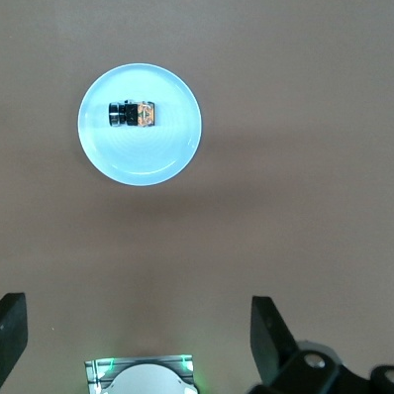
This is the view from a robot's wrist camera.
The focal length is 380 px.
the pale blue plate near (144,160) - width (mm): 186
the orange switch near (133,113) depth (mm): 560
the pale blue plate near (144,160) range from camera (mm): 604
